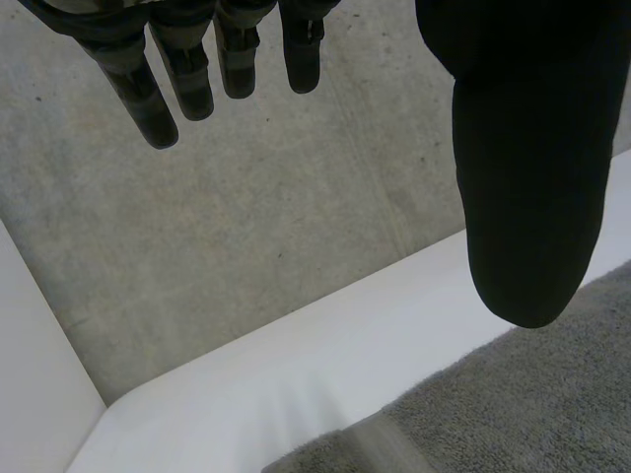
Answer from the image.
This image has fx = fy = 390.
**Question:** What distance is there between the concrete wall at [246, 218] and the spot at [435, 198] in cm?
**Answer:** 34.7

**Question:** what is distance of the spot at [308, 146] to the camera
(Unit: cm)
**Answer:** 66.4

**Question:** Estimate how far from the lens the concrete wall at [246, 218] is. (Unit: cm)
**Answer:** 65.3

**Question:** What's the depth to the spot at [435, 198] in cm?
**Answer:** 72.0

